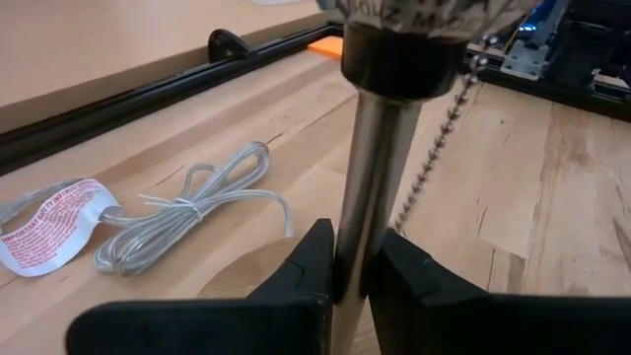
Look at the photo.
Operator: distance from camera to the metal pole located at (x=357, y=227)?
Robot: Estimated at 3 inches.
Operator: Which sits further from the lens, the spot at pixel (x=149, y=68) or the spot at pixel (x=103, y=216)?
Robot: The spot at pixel (x=149, y=68) is more distant.
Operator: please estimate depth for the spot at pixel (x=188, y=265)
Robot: It's roughly 8 inches from the lens.
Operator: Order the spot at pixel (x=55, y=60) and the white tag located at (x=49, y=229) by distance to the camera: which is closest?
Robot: Closer: the white tag located at (x=49, y=229)
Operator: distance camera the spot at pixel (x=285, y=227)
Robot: The spot at pixel (x=285, y=227) sits about 9 inches away.
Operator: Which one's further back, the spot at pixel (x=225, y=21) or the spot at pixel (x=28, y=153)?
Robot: The spot at pixel (x=225, y=21) is further away.
